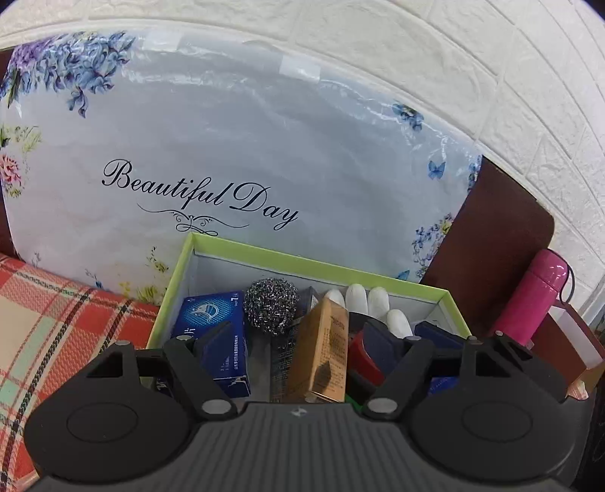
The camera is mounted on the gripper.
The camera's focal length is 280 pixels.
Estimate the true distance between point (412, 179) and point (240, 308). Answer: 18.3 centimeters
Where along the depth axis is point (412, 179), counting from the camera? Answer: 22.6 centimeters
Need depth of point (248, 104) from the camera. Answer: 18.1 centimeters
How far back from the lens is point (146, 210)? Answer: 21.6 centimeters
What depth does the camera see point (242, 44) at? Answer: 16.2 centimeters
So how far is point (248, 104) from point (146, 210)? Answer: 12.3 centimeters
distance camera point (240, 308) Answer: 22.0 centimeters
